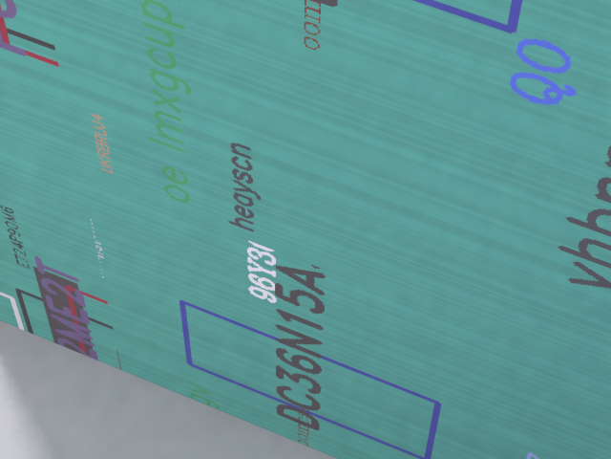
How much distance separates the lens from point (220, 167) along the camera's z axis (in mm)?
347

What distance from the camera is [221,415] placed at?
462mm

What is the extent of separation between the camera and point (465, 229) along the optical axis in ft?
1.064

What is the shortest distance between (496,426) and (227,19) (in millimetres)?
148

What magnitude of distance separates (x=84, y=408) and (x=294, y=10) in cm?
21.0

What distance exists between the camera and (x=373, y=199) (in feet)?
1.083

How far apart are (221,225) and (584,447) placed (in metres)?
0.108

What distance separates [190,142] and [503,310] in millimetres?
81

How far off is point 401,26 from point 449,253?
7.2 centimetres

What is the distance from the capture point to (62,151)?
372 millimetres

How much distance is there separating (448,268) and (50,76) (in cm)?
10.1

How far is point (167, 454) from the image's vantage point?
45.5cm

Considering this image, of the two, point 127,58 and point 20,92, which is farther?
point 20,92

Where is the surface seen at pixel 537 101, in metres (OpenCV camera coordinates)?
(0.043, -0.024, 0.280)

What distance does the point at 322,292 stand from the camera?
374 mm

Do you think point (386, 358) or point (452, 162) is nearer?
point (452, 162)

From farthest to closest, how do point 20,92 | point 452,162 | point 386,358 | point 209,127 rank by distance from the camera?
point 386,358, point 20,92, point 209,127, point 452,162

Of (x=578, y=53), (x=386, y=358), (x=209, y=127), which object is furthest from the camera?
(x=386, y=358)

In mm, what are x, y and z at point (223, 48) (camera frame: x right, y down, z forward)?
(-17, -37, 308)

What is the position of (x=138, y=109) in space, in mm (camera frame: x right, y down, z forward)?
(-38, -27, 341)

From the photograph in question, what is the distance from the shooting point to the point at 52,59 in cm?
33.9

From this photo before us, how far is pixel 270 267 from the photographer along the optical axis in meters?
0.375

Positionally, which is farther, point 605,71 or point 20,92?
point 20,92
